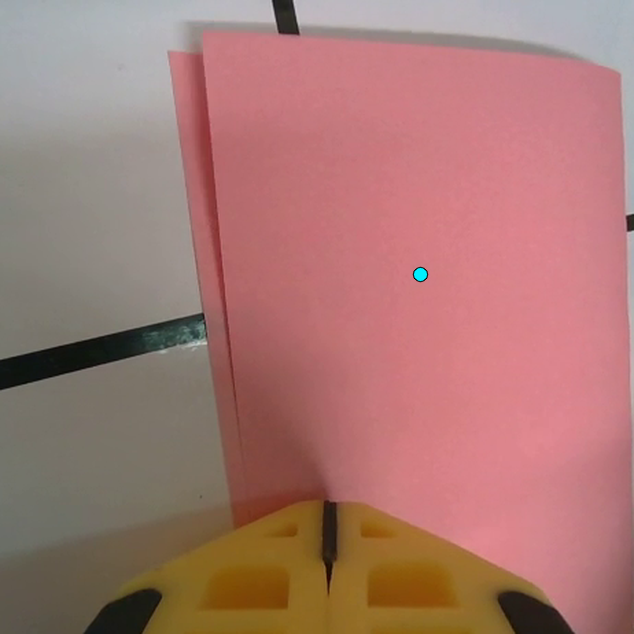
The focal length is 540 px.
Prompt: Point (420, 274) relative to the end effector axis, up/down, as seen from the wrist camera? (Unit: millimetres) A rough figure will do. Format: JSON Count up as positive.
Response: {"up_mm": 36}

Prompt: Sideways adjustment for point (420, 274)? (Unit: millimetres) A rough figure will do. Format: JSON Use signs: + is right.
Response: {"right_mm": 17}

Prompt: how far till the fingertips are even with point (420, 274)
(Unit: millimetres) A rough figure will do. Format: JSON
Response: {"estimate_mm": 28}

